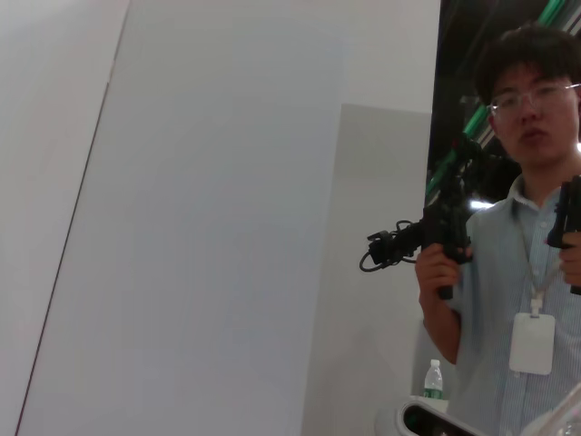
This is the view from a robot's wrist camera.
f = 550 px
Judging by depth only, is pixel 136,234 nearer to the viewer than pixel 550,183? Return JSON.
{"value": true}
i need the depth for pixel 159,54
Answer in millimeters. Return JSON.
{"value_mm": 851}
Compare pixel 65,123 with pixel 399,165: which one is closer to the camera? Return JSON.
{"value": "pixel 65,123"}
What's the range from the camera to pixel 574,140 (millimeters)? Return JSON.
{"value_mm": 938}
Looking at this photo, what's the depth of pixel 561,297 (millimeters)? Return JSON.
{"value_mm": 899}
